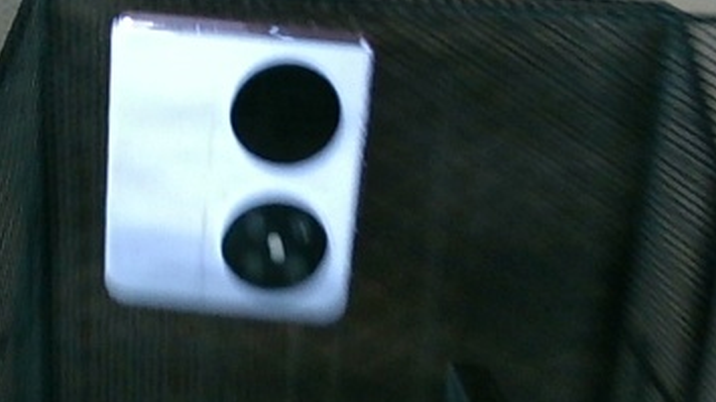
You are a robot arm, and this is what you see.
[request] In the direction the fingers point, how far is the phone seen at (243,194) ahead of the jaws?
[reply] roughly 2.8 inches
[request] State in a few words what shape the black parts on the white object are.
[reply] Round, like circles.
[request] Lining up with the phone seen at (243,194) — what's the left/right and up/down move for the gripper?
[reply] right 0.1 inches, up 0.9 inches
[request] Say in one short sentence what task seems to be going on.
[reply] The robot seems to be putting a white object into a dark mesh container or taking it out.
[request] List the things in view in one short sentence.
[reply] A white, phone-like object with two black circles and a dark mesh container are in view.
